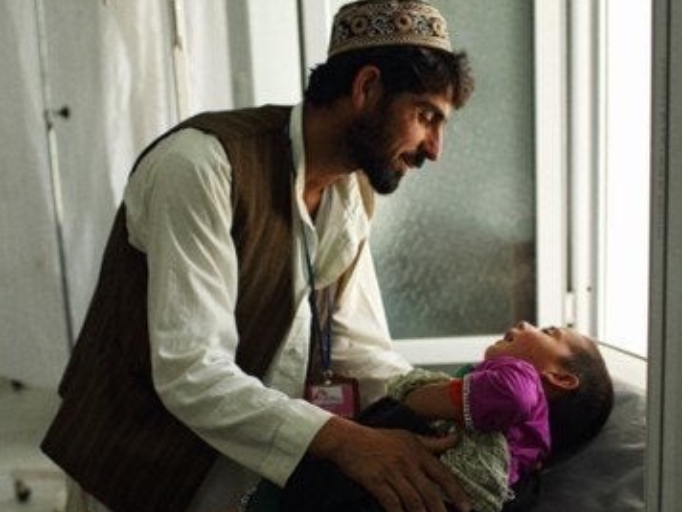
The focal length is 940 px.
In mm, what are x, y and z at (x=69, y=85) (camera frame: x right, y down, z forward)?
(-894, -562, 3176)

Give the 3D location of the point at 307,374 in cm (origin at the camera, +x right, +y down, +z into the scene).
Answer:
(-6, 21, 169)

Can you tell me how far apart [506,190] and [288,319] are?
1.43 m

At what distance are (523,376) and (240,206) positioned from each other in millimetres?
523

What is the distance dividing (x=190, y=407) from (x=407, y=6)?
2.48 ft

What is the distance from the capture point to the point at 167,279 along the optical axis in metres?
1.40

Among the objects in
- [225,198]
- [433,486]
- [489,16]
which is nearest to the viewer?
[433,486]

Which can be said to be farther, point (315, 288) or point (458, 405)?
point (315, 288)

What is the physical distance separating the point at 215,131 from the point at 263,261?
22cm

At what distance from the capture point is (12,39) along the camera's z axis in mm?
3144

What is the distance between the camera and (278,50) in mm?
2892

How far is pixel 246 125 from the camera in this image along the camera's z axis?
5.20 feet

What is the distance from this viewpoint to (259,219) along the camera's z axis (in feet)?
5.04

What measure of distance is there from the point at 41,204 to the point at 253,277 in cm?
191

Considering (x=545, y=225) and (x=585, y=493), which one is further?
(x=545, y=225)

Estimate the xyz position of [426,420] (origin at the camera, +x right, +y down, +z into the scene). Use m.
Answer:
(0.13, 0.25, 1.43)

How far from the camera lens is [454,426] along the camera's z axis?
54.8 inches

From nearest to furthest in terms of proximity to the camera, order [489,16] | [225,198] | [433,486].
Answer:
[433,486], [225,198], [489,16]

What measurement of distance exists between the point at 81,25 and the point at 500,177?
1.45m

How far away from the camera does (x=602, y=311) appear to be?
2.89 meters

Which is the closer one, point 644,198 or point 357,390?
point 357,390

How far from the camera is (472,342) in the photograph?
2.83 m

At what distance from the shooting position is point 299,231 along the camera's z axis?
5.22 ft
